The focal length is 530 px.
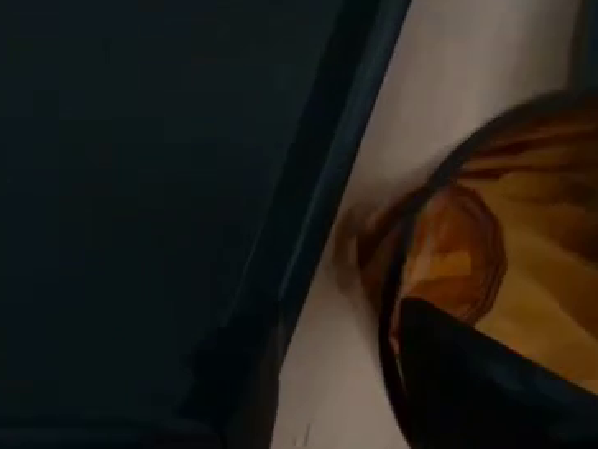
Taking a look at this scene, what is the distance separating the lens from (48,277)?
0.18 meters

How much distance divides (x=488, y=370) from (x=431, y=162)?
0.14 m

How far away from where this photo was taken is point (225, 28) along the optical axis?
0.19m

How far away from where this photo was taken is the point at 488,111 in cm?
20.9

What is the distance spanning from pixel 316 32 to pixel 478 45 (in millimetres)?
67

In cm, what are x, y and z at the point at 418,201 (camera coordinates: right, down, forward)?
(4.5, -0.9, 20.2)

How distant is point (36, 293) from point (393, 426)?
5.65 inches

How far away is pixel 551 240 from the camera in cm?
21.0

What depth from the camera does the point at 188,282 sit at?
0.19 meters

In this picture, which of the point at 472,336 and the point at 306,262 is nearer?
the point at 472,336

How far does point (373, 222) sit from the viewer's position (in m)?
0.20

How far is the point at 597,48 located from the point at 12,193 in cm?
22.9

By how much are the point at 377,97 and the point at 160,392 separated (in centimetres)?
13.4

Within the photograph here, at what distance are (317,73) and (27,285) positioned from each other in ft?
0.42

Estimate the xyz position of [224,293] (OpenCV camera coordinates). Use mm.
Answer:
(-27, 25, 193)

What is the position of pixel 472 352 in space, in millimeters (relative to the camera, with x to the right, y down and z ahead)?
(26, 19, 78)

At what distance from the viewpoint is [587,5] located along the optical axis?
0.698ft

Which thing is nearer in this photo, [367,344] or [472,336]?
[472,336]

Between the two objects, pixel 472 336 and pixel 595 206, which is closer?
pixel 472 336

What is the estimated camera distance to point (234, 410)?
60mm

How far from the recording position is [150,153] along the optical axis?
187mm
